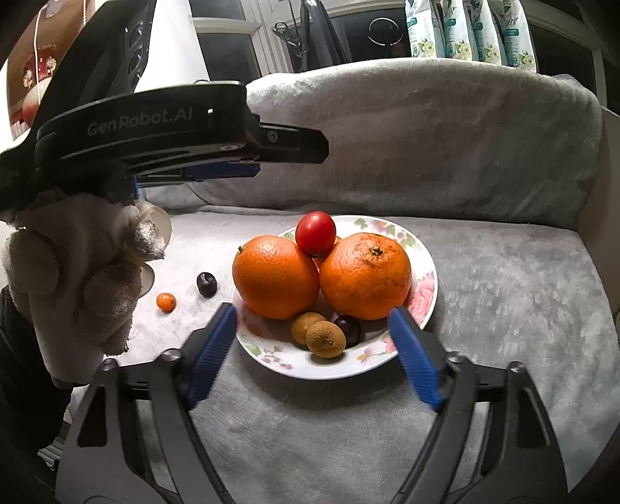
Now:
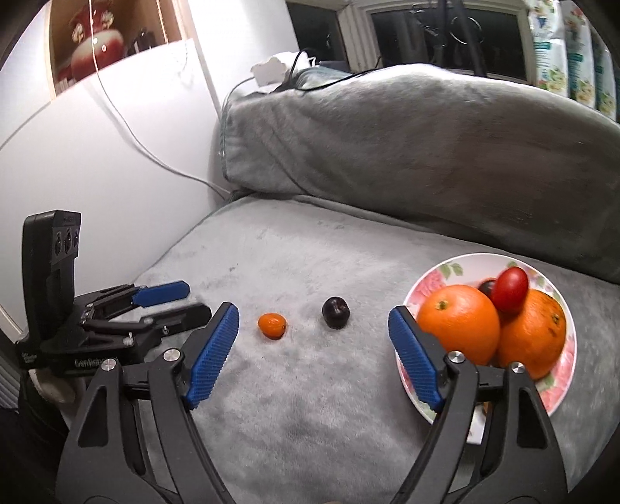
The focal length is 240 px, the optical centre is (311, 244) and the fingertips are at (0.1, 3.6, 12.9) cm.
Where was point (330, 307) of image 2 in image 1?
[200, 280]
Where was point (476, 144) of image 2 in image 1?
[310, 127]
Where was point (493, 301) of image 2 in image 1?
[300, 246]
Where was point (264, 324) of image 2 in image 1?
[158, 302]
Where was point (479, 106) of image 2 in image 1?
[305, 95]
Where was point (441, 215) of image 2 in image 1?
[303, 197]
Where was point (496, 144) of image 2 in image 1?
[329, 121]
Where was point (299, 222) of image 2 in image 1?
[198, 227]
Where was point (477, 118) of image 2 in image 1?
[305, 105]
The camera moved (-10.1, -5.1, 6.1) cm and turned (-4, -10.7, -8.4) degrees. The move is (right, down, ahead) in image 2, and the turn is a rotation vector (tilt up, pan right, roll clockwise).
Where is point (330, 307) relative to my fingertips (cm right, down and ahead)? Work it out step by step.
Same point in image 1: (200, 280)
Lens distortion: too large to triangulate
Depth by eye ~ 21.6 cm
Right of the camera = (x - centre x) * depth / focal length = (330 - 311) * 21.6 / 240 = 1.7 cm
Down from the camera = (y - centre y) * depth / focal length = (307 - 244) * 21.6 / 240 = 5.7 cm
From the fingertips = (right, down, depth) - fingertips = (1.7, 5.7, 21.6) - (0.1, 3.6, 12.9) = (1.6, 2.1, 8.7) cm
Between the fingers? no
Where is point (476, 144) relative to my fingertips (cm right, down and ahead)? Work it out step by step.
Same point in image 1: (310, 127)
Lens distortion: too large to triangulate
Depth by eye ~ 18.6 cm
Right of the camera ~ 16.9 cm
Down from the camera ~ -10.3 cm
From the fingertips = (right, down, depth) - fingertips = (16.9, -10.3, 18.6) - (0.1, 3.6, 12.9) = (16.8, -13.9, 5.7) cm
Between the fingers? no
